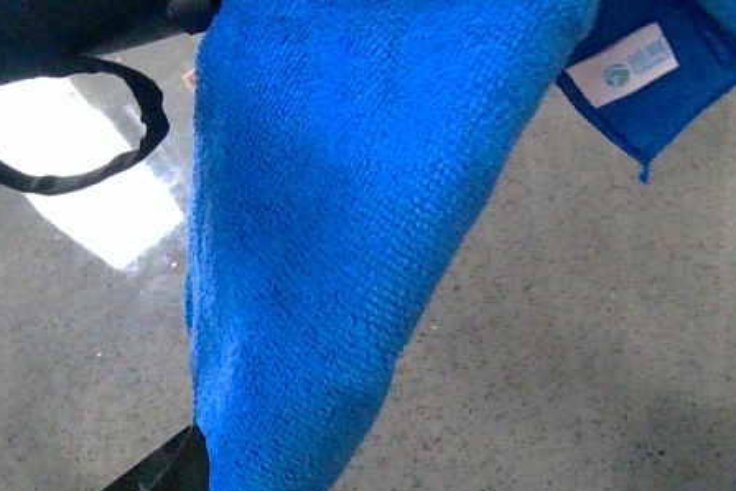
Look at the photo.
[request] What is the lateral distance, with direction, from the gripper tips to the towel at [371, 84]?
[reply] 0.7 in left.
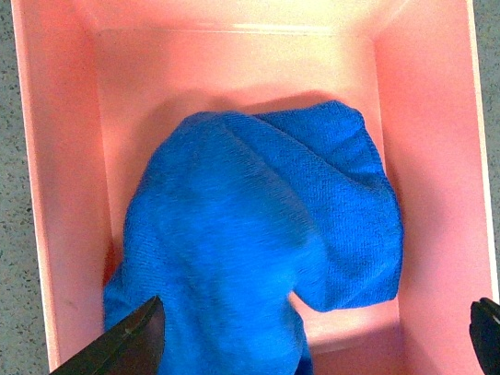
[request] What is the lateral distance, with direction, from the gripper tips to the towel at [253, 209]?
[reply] 0.9 in left.
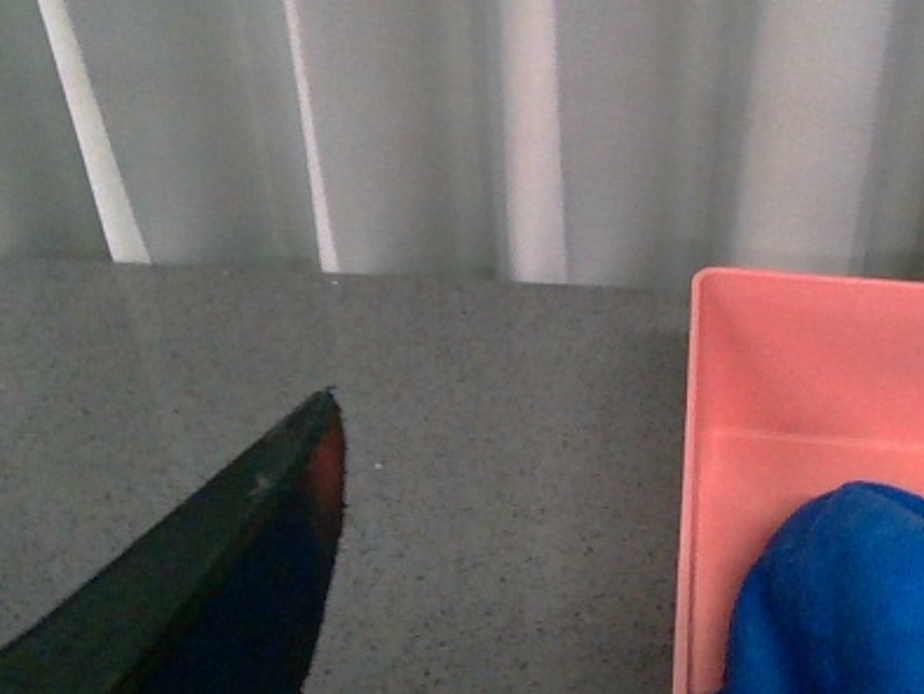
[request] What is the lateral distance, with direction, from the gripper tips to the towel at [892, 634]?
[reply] 3.7 in right.
